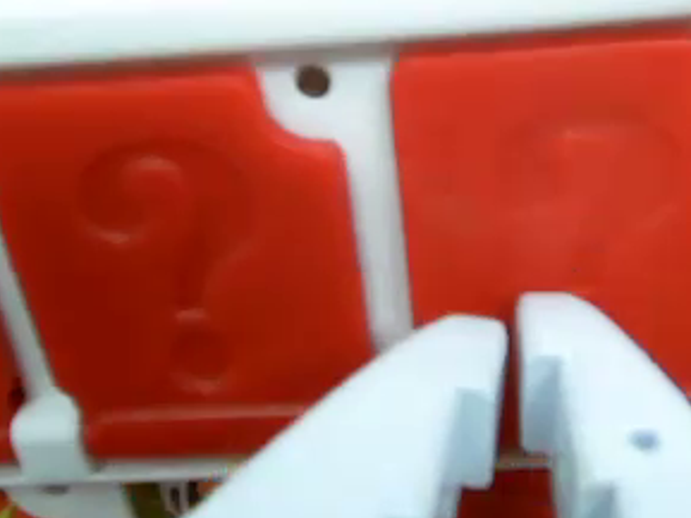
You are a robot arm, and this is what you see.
How far is the spot at (362, 77) from where the picture was taken?
6.1 cm
For this image, determine the depth of the spot at (290, 194).
6.5 cm
Determine the distance from the spot at (22, 509) to the spot at (60, 411).
2.5 cm
